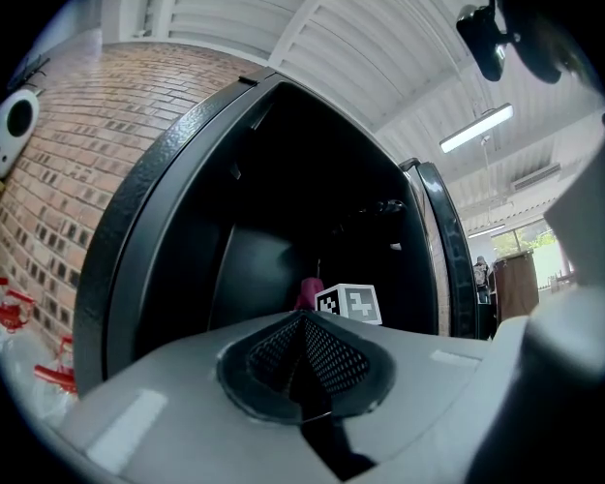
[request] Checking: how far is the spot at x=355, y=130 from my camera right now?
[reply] 203 millimeters
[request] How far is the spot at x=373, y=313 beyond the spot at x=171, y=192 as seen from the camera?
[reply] 143 millimeters
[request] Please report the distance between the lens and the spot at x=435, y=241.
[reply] 215 millimeters
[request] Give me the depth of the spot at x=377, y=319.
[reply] 188 millimeters
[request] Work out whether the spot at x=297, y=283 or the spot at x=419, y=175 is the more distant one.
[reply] the spot at x=297, y=283
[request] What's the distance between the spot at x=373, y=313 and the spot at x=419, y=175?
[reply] 303 millimeters
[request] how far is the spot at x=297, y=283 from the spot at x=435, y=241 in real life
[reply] 344 millimeters
